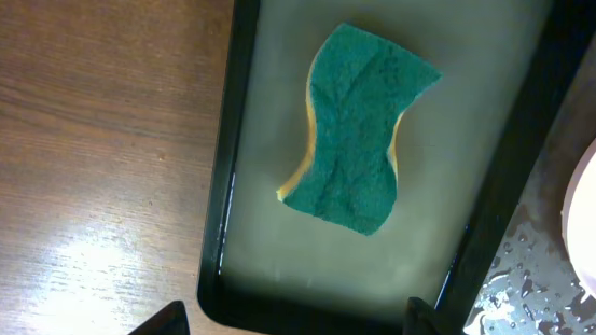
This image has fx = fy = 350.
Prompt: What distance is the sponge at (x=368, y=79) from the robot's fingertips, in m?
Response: 0.152 m

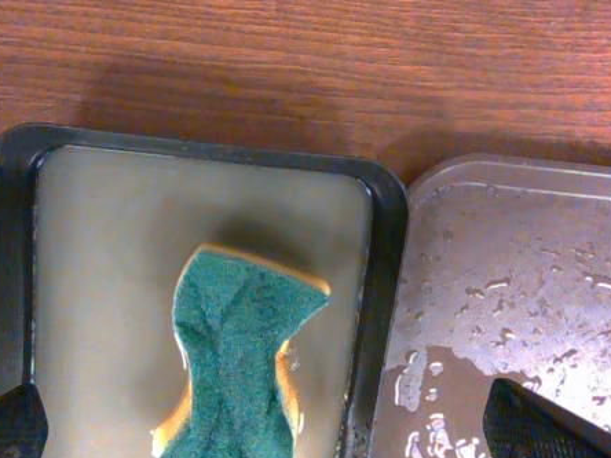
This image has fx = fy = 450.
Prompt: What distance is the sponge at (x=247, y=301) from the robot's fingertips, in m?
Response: 0.117 m

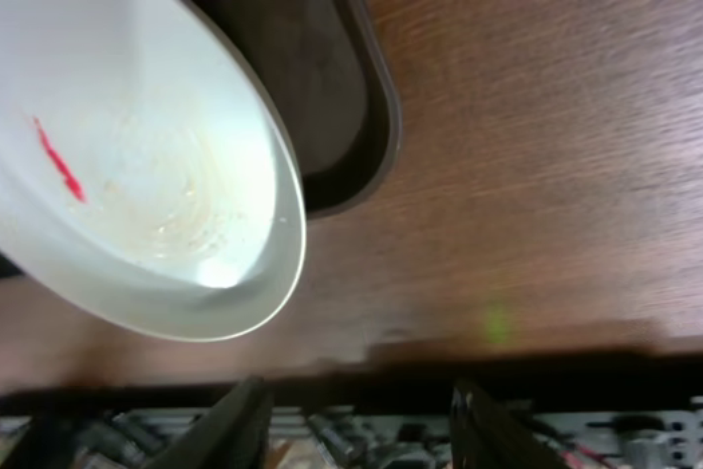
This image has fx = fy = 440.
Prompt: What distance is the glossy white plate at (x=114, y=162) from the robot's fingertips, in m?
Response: 0.172 m

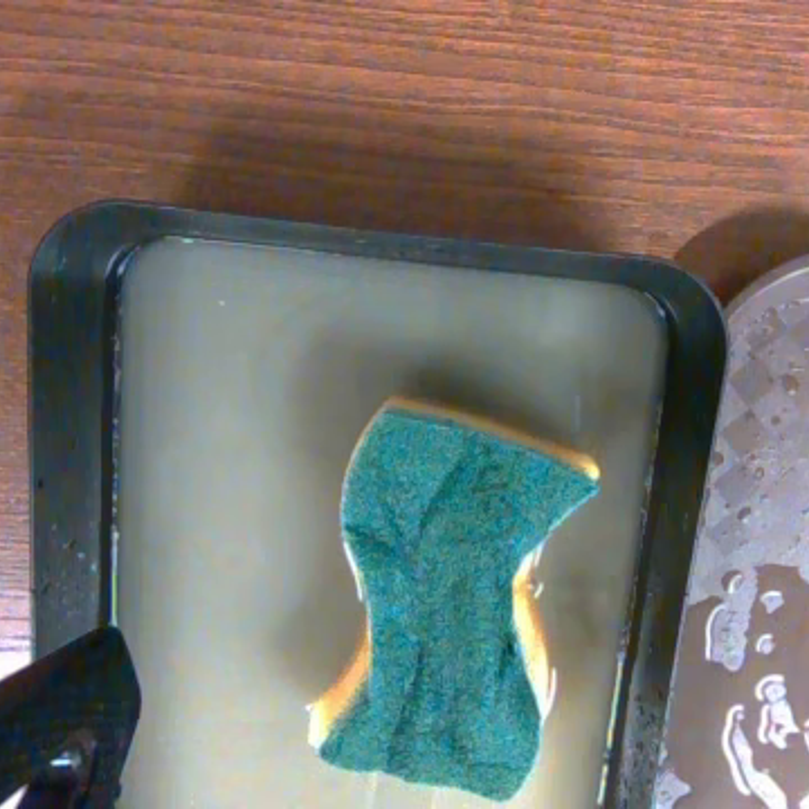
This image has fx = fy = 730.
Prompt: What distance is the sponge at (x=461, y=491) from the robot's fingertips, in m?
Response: 0.117 m

